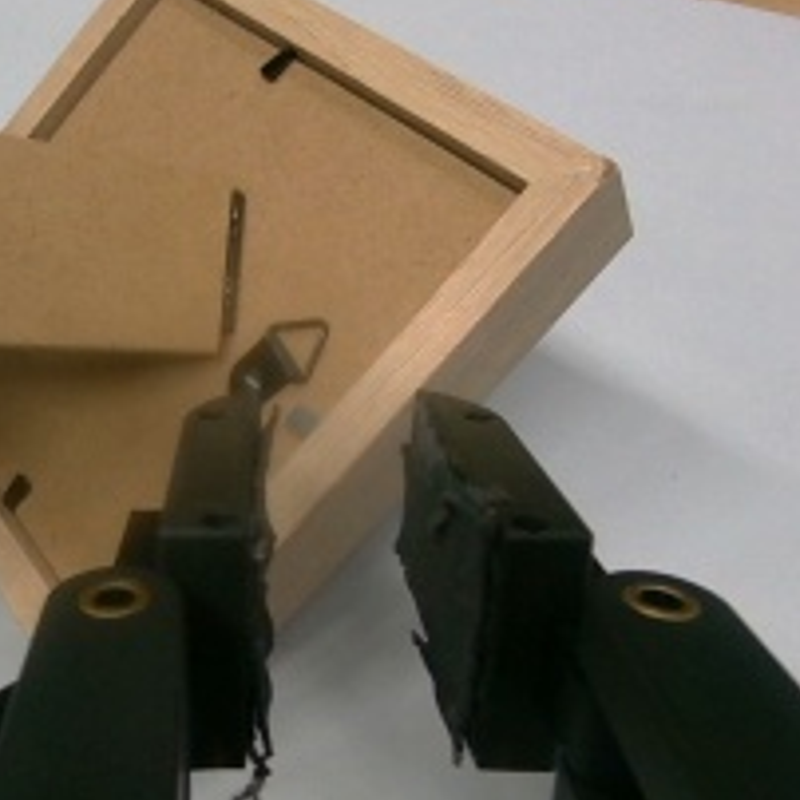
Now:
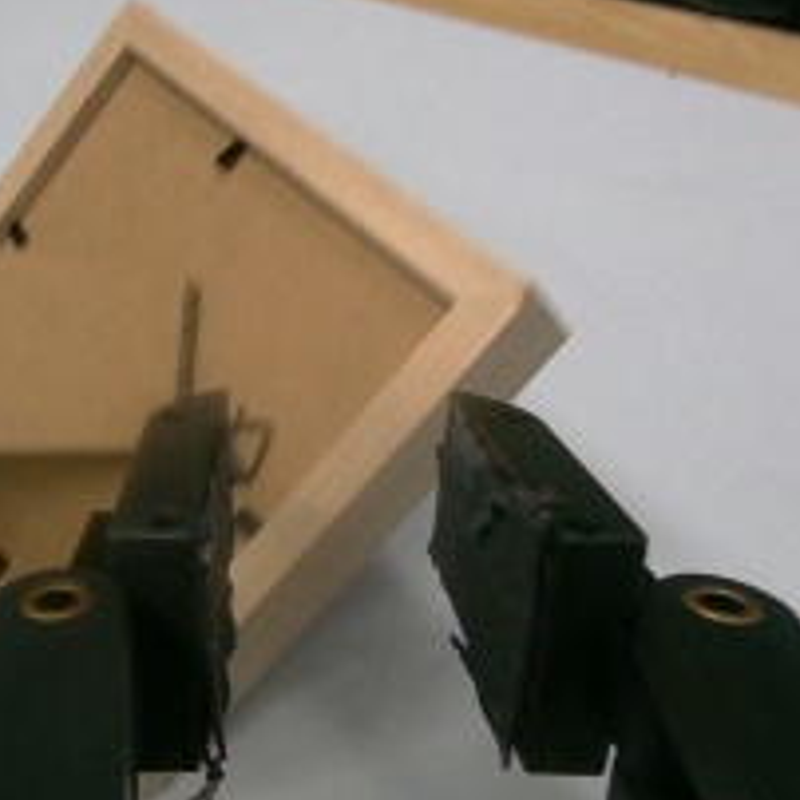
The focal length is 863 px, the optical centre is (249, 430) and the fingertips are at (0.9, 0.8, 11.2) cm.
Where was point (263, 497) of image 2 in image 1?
[319, 393]
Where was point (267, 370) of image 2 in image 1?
[321, 268]
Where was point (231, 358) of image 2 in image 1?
[282, 259]
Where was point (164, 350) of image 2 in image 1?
[210, 251]
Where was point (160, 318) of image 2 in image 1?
[205, 220]
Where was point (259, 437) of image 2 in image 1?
[314, 335]
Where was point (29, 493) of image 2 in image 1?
[56, 409]
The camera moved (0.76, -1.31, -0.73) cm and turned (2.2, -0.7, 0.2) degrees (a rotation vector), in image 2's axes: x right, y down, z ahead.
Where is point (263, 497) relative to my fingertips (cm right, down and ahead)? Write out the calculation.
Same point in image 1: (319, 393)
Lens distortion: small
Corrected for the turn = (319, 393) rotated by (-2.2, 0.7, -0.2) degrees = (329, 426)
Disparity in y = 426 − 497 = -71 px
Pixels from centre = 426 − 430 = -4 px
Depth = (focal length × move down − pixels from centre × move ahead) / disparity = (863 × (-1.31) − (-4) × (-0.73)) / (-71) = (-1130.53 − 2.92) / (-71) = -1133.45 / (-71) = 16.0 cm
Right of the camera = (x − centre x) × depth / focal length = (263 − 249) × 16.0 / 863 = 0.3 cm
Down from the camera = (y − centre y) × depth / focal length = (497 − 430) × 16.0 / 863 = 1.2 cm
Offset = (right, down, depth) − fingertips = (0.3, 1.2, 16.0) − (0.9, 0.8, 11.2) = (-0.6, 0.4, 4.8) cm
Between the fingers? no
